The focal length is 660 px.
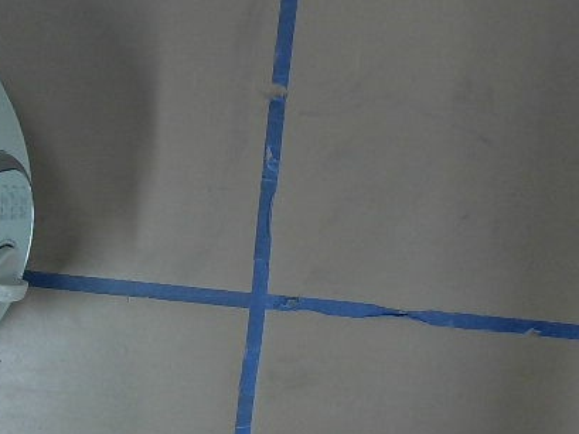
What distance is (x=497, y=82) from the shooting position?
0.42m

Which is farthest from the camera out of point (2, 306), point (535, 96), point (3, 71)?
point (535, 96)

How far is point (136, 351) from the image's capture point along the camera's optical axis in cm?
41.0

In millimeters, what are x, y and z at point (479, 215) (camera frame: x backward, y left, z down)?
(-424, -118, 0)

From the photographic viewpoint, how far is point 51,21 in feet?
1.29

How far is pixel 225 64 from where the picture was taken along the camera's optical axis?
40.4 centimetres

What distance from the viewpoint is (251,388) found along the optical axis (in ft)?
1.37

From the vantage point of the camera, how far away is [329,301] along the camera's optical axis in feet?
1.38

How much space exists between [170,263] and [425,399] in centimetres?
18.6

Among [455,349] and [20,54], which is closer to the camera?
[20,54]

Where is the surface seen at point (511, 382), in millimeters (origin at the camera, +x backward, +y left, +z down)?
(-433, -143, 107)

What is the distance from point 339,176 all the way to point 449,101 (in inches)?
3.17

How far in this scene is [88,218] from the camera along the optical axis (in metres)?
0.40

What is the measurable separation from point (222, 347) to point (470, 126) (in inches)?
8.11

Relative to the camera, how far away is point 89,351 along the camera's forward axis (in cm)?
40.7

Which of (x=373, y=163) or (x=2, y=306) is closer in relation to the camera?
(x=2, y=306)

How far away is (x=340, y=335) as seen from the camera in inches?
16.58

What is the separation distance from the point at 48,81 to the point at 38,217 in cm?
8.3

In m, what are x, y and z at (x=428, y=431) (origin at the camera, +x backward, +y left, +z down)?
(-0.430, -0.090, 0.140)

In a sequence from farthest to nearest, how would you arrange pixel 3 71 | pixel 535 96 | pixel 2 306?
pixel 535 96 > pixel 3 71 > pixel 2 306

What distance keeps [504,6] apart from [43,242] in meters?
0.32

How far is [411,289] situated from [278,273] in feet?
0.28

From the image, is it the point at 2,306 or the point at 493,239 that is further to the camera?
the point at 493,239
